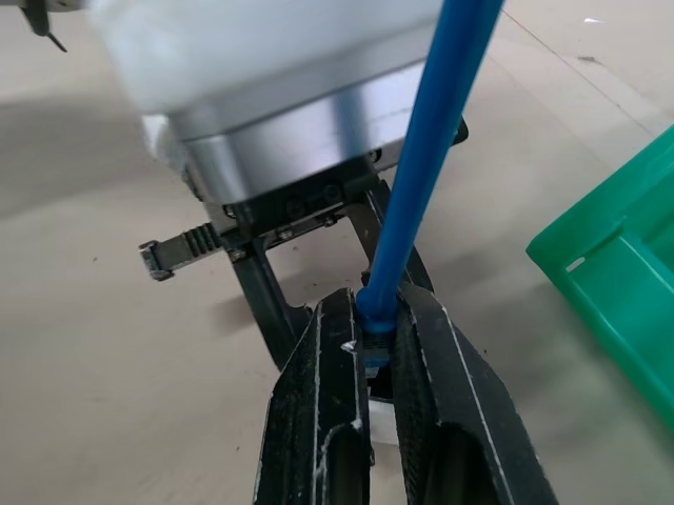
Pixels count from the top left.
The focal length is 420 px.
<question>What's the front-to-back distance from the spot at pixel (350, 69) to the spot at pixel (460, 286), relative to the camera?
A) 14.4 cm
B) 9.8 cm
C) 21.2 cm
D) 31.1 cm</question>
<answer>B</answer>
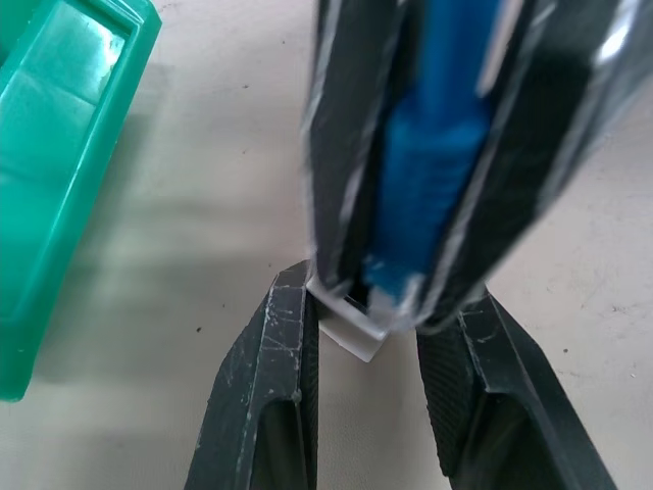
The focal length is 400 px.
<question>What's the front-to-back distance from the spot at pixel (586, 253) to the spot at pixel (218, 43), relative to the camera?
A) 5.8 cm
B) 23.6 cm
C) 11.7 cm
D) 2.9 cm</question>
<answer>A</answer>
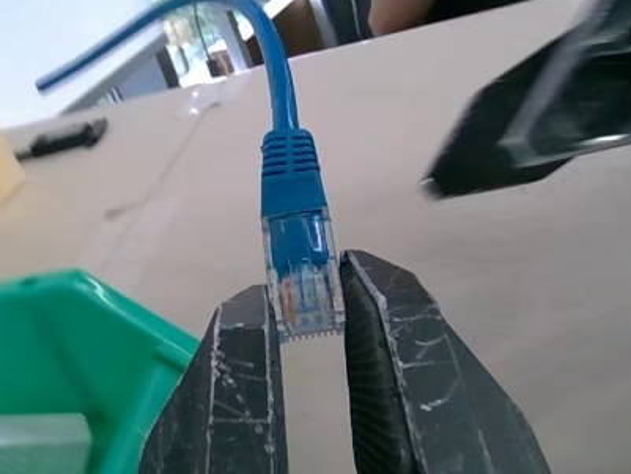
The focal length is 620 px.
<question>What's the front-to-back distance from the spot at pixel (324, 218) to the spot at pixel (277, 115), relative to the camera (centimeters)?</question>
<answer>2.2 cm</answer>
